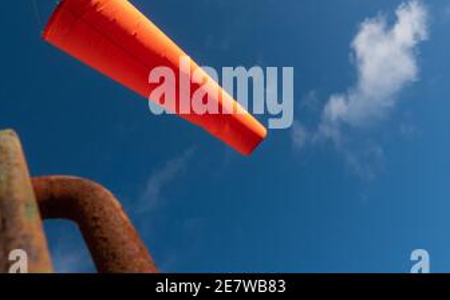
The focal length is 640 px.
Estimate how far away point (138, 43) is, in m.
3.211
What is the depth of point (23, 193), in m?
1.602
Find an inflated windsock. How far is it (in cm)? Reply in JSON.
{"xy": [145, 59], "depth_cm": 323.8}
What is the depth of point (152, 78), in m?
3.320
